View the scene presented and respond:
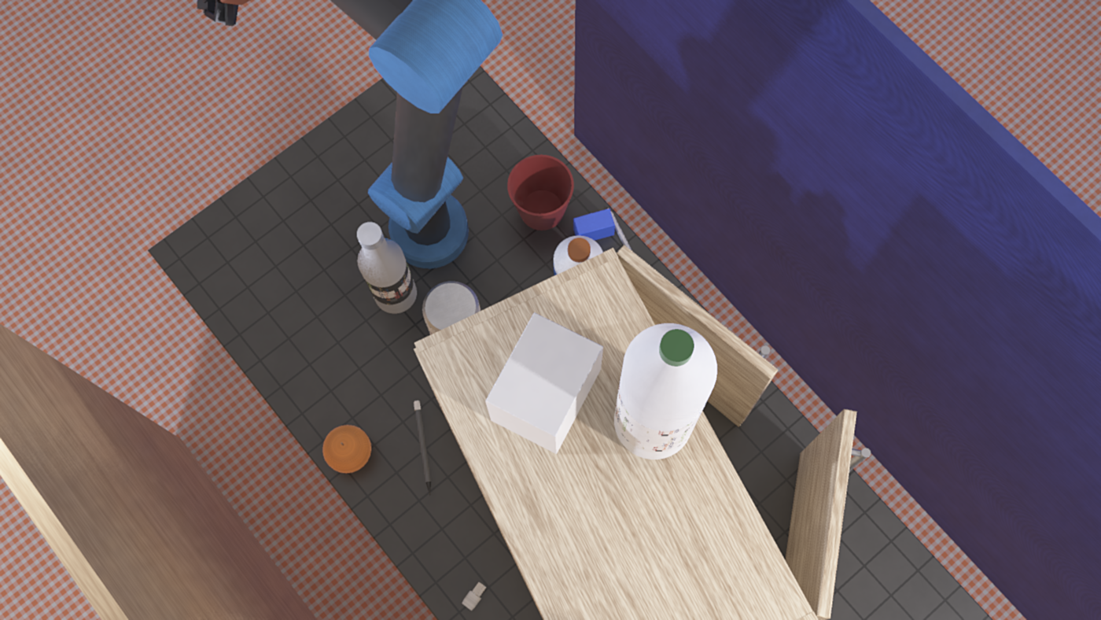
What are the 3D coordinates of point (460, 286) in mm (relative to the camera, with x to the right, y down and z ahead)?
(-118, -31, 1559)

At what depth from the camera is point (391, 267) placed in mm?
1520

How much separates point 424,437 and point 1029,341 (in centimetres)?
80.4

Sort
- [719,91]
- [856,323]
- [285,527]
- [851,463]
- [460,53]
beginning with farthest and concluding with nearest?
[285,527] > [856,323] > [719,91] > [851,463] > [460,53]

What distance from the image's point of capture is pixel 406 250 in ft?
5.431

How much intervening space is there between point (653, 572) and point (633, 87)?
1.047 metres

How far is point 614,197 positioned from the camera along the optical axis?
8.204 feet

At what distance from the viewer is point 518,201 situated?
5.520 ft

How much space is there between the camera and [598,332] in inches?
53.98

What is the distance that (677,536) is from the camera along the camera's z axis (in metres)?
1.300

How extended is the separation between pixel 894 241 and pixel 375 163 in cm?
74.9

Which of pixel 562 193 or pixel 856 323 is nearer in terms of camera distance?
pixel 562 193

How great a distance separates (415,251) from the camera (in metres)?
1.655

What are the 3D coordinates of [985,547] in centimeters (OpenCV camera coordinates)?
(78.8, 42.9, 215.8)

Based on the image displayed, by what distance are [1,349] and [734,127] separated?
1092 millimetres

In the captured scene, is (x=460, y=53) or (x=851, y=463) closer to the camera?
(x=460, y=53)

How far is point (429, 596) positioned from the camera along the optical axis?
154.8 cm

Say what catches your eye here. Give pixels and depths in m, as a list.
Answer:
- cup (540, 190): 1.713 m
- block (594, 225): 1.658 m
